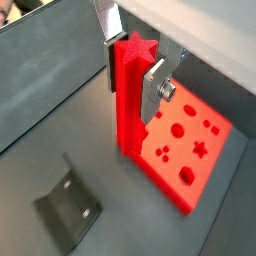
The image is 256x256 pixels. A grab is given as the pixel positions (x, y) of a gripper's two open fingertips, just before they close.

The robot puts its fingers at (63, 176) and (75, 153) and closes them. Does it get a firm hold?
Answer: Yes

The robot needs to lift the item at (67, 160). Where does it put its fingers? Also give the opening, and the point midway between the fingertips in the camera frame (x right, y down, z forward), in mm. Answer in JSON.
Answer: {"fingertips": [[70, 178], [80, 168]], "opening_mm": 28, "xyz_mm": [-123, 84, 385]}

